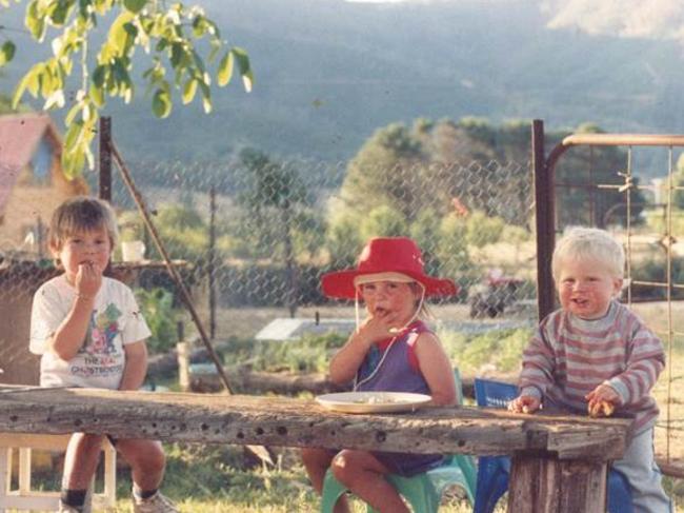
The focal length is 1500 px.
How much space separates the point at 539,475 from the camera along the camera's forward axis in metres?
3.62

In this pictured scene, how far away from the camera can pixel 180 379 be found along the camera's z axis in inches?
371

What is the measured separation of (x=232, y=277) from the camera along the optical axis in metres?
15.5

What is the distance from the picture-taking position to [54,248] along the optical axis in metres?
4.80

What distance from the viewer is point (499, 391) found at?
15.2ft

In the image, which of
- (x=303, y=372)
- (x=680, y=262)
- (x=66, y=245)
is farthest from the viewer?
(x=680, y=262)

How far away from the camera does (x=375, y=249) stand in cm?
442

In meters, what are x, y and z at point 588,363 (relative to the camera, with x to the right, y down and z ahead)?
(0.68, 0.30, 4.16)

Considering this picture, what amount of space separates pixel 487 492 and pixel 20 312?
11.3 feet

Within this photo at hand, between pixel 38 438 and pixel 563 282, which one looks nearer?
pixel 563 282

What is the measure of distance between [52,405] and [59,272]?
3303mm

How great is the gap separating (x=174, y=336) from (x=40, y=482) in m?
4.60

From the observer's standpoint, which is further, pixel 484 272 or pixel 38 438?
pixel 484 272

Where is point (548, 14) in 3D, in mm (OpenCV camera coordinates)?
(7714, -9029, 55875)

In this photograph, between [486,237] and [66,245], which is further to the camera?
[486,237]

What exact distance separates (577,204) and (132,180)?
14086 mm

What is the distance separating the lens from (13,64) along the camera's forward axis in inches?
1491

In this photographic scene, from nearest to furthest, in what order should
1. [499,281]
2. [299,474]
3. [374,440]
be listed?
[374,440], [299,474], [499,281]

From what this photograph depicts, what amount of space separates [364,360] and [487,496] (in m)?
0.56

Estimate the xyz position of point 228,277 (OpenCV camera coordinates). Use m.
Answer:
(-1.17, 0.22, 15.51)

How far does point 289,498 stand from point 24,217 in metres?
6.16

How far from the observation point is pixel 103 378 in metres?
4.79

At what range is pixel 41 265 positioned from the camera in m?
7.31
